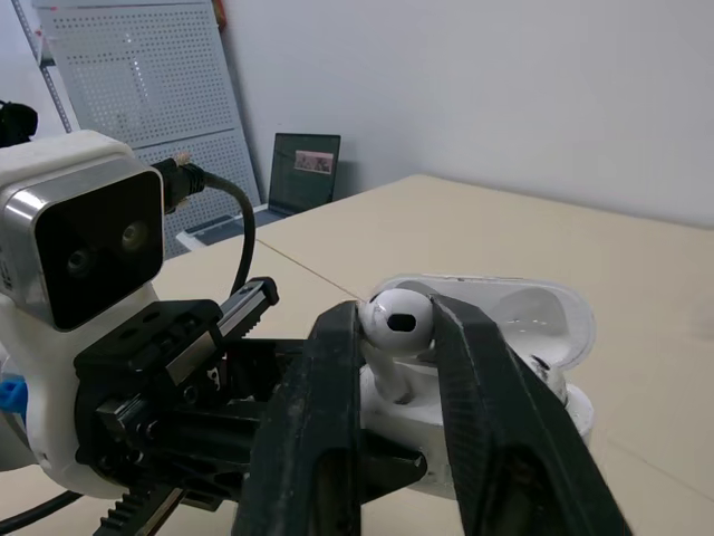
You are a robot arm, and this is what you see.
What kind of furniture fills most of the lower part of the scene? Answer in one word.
Table

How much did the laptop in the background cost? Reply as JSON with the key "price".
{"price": "can't tell from the photo"}

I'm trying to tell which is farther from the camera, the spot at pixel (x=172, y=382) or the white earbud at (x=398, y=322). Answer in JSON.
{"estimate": "spot at pixel (x=172, y=382)"}

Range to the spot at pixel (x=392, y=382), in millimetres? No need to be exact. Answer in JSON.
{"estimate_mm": 101}

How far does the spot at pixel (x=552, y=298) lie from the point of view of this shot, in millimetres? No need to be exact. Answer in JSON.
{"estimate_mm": 107}

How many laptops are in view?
Just one laptop

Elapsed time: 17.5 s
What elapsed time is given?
17.5 s

